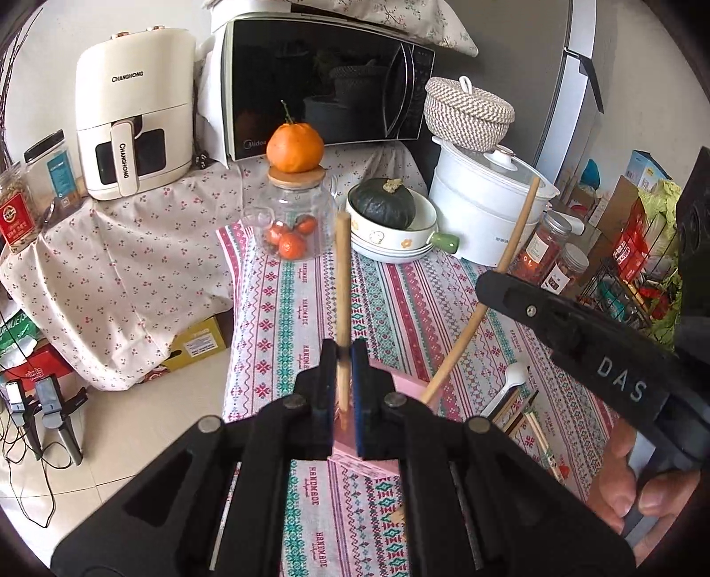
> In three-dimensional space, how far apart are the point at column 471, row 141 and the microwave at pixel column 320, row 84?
27.6 centimeters
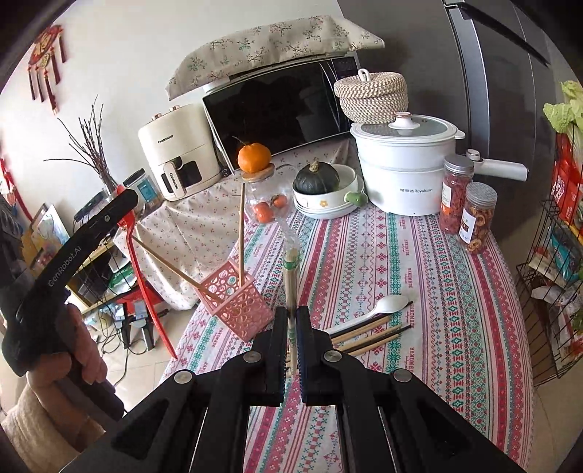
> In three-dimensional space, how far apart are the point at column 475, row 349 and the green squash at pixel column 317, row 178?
42.6 centimeters
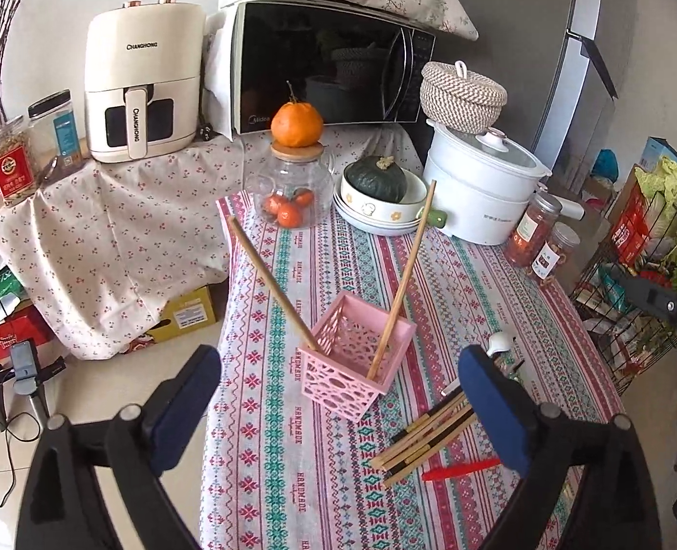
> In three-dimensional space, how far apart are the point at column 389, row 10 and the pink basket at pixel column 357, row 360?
60.3 centimeters
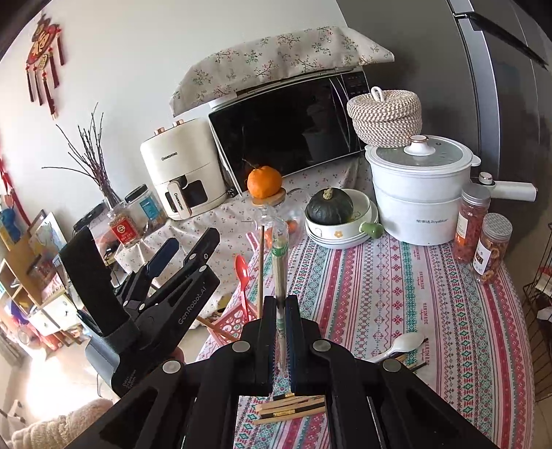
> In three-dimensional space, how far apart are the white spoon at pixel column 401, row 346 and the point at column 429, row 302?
10.1 centimeters
